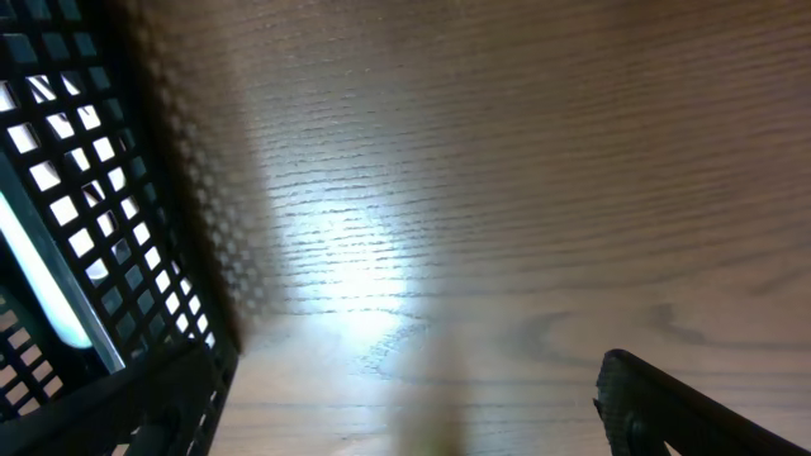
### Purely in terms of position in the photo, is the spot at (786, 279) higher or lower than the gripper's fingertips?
higher

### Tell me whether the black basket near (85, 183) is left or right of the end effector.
left

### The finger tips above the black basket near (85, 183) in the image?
no

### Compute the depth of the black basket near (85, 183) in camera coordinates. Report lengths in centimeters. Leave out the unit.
15

